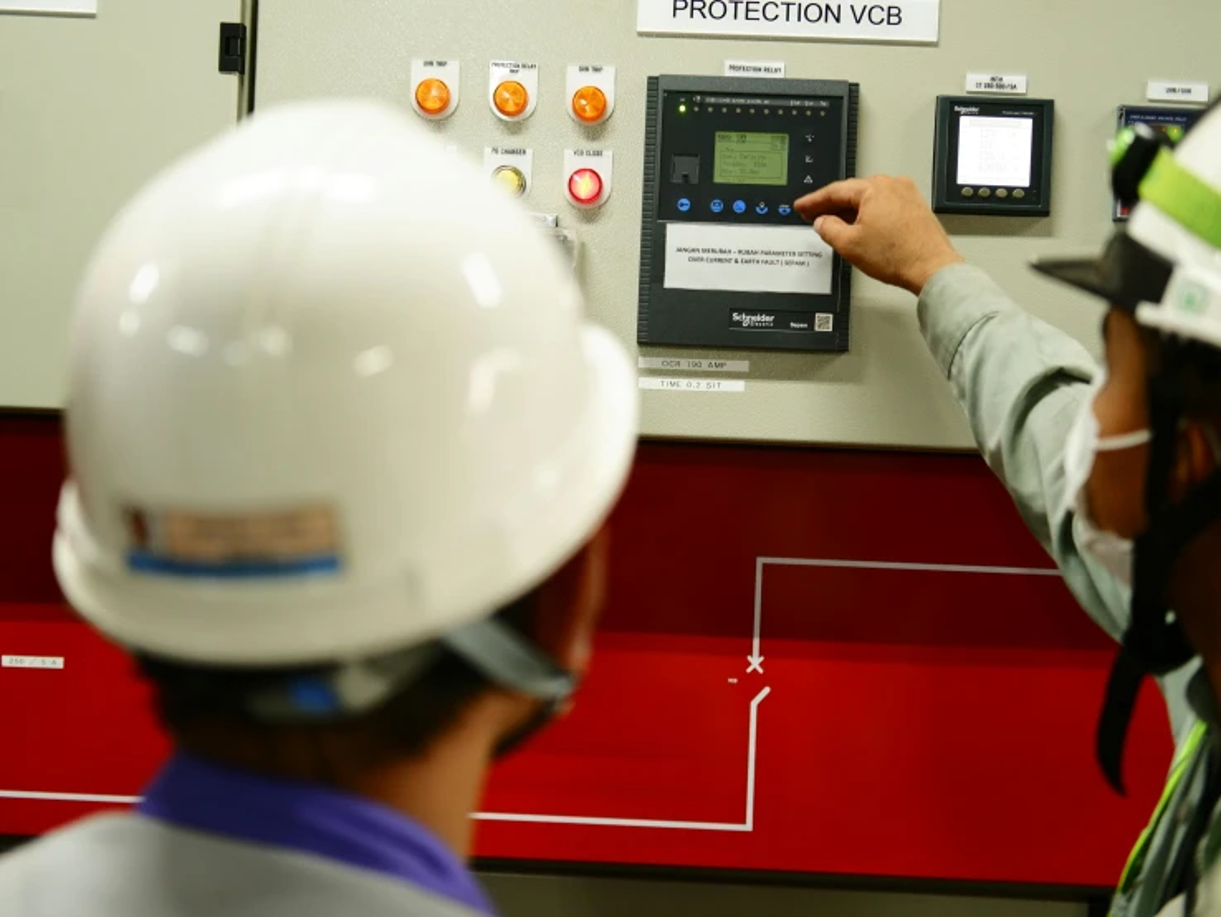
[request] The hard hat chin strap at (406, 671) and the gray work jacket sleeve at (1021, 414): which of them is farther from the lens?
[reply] I'd go with the gray work jacket sleeve.
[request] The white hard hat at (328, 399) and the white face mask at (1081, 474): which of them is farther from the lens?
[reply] I'd go with the white face mask.
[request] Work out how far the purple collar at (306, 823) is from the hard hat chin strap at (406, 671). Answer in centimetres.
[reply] Somewhere around 7.7 centimetres.
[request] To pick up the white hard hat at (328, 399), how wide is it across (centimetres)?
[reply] That'd be about 22.3 centimetres.
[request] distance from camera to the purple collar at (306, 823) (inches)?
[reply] That's 26.9 inches.
